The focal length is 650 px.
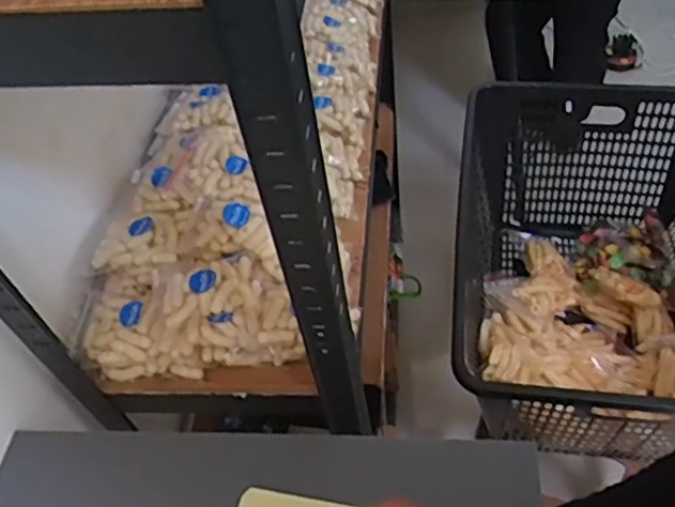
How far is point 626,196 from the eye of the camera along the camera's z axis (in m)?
1.12

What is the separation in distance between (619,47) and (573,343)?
4.531 ft

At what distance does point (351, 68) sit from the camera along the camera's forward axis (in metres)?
0.91

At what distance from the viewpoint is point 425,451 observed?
60.1 centimetres

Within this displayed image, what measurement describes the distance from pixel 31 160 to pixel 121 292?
16.8cm

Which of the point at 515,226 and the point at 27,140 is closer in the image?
the point at 27,140

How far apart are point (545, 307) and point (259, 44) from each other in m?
0.78

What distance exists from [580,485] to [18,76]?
4.042 feet

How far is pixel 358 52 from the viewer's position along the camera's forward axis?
3.090ft

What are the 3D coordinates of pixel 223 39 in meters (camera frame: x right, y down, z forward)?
(-0.059, -0.112, 0.341)

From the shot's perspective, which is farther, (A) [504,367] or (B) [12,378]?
(A) [504,367]

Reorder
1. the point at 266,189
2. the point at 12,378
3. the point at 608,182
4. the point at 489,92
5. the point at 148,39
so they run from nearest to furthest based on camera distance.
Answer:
the point at 148,39, the point at 266,189, the point at 12,378, the point at 489,92, the point at 608,182

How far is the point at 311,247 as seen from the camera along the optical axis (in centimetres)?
49.2

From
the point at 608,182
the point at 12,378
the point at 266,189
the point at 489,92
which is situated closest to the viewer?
the point at 266,189

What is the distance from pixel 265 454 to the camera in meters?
0.60

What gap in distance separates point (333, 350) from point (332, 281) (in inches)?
3.74

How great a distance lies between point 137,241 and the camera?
72.9 centimetres

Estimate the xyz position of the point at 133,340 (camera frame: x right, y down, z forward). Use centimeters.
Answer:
(-20.6, 8.8, 68.8)

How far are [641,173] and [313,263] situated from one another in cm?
80.9

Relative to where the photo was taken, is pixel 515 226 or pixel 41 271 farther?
pixel 515 226

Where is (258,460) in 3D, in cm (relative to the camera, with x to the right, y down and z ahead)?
(-6.9, 18.4, 60.1)

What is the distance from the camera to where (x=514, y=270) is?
1.13m

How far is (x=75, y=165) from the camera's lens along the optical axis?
75.6 centimetres
